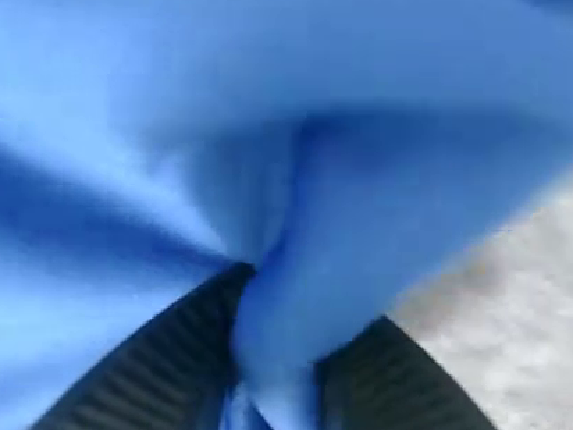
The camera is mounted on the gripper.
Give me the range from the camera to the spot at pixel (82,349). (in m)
0.154
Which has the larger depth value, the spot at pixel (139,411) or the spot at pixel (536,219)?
spot at pixel (536,219)
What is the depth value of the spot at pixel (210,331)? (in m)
0.112
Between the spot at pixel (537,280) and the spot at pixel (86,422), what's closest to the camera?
spot at pixel (86,422)
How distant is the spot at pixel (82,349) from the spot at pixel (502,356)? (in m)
0.102
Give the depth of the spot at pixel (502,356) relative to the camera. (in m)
0.156
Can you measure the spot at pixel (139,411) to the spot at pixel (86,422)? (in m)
0.007
